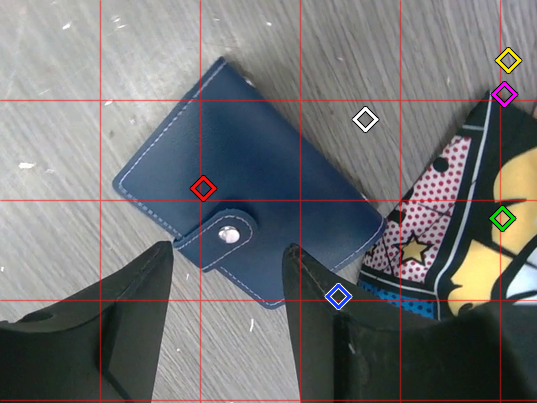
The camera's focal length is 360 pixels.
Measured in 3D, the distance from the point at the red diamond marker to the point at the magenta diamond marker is 13.2 cm.
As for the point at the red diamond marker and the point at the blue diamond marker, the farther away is the point at the red diamond marker.
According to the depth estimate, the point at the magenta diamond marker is 16.0 cm from the camera.
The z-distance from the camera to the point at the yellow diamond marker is 15.5 cm.
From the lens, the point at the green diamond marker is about 15.7 cm away.
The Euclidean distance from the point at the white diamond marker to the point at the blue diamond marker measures 9.8 cm.
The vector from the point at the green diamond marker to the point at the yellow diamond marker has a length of 6.3 cm.
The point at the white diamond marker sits 16.4 cm from the camera.
